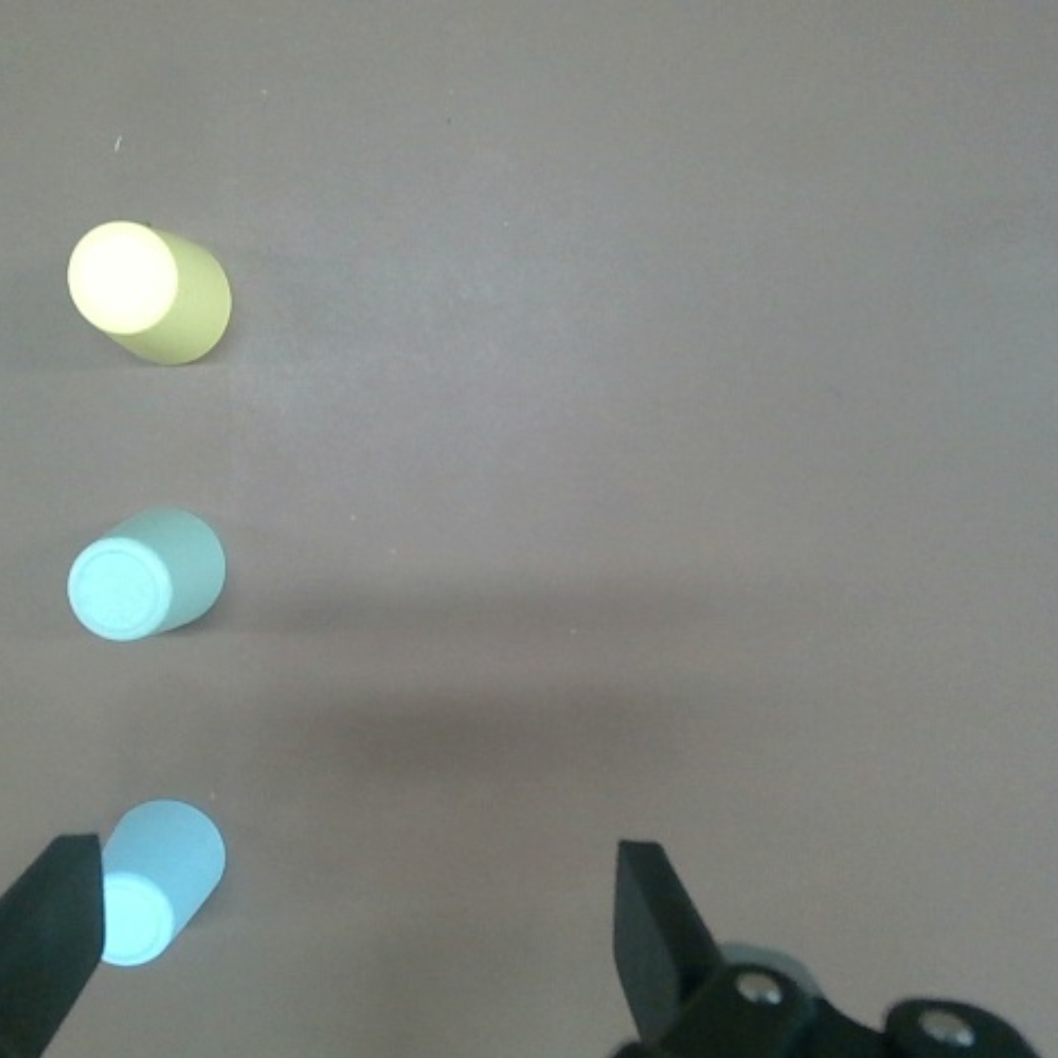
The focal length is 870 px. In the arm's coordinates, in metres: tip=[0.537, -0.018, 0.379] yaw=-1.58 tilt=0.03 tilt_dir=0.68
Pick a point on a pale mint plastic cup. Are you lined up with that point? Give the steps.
Pale mint plastic cup: pixel (147, 579)
Where the gripper would land: (414, 581)
Error right in the picture ≈ -0.139 m
Error up in the picture ≈ 0.014 m
Picture right, in the arm's axes = (cos(yaw), sin(yaw)) = (cos(-1.58), sin(-1.58)) = (-0.009, -1.000)
Picture up, in the arm's axes = (-sin(yaw), cos(yaw)) = (1.000, -0.009)
Move = error right × picture right + error up × picture up = -0.139 × (-0.009, -1.000) + 0.014 × (1.000, -0.009) = (0.015, 0.139) m
New position = tip + move = (0.537, -0.018) + (0.015, 0.139) = (0.552, 0.121) m
Distance to move = √(0.015² + 0.139²) = 0.140 m
Lined up (within 0.02 m)? 0.140 ≥ 0.02, so no
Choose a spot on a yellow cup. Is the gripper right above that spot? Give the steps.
Yellow cup: pixel (147, 287)
Where the gripper would land: (414, 581)
Error right in the picture ≈ -0.133 m
Error up in the picture ≈ 0.165 m
Picture right, in the arm's axes = (cos(yaw), sin(yaw)) = (cos(-1.58), sin(-1.58)) = (-0.009, -1.000)
Picture up, in the arm's axes = (-sin(yaw), cos(yaw)) = (1.000, -0.009)
Move = error right × picture right + error up × picture up = -0.133 × (-0.009, -1.000) + 0.165 × (1.000, -0.009) = (0.166, 0.132) m
New position = tip + move = (0.537, -0.018) + (0.166, 0.132) = (0.703, 0.114) m
Distance to move = √(0.166² + 0.132²) = 0.212 m
Lined up (within 0.02 m)? 0.212 ≥ 0.02, so no
